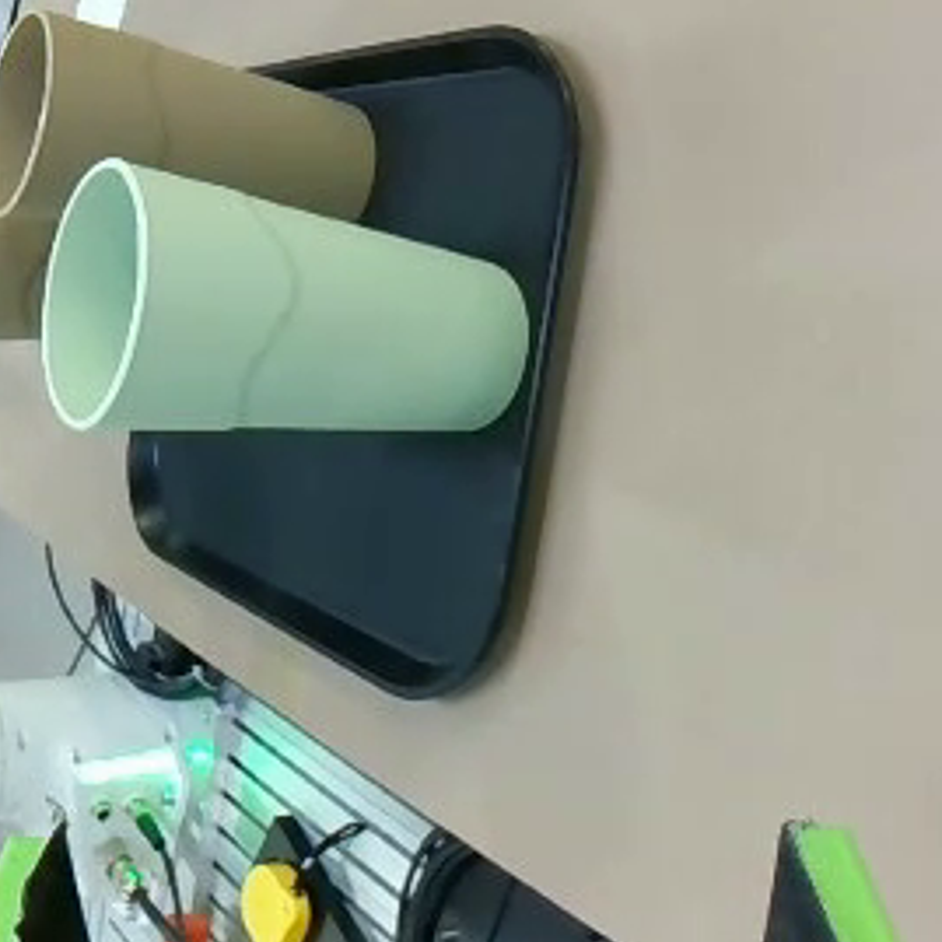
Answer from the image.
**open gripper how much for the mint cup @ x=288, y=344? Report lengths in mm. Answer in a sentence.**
The physical width of the mint cup @ x=288, y=344 comes out to 73 mm.

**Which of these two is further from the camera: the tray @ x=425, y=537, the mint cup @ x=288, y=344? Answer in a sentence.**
In this photo, of the tray @ x=425, y=537 and the mint cup @ x=288, y=344, the more distant one is the tray.

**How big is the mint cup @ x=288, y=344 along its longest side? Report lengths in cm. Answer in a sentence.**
The longest measurement of the mint cup @ x=288, y=344 is around 17.4 cm.

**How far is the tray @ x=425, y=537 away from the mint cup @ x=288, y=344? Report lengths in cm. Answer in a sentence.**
From the tray @ x=425, y=537 to the mint cup @ x=288, y=344 it is 13.8 cm.

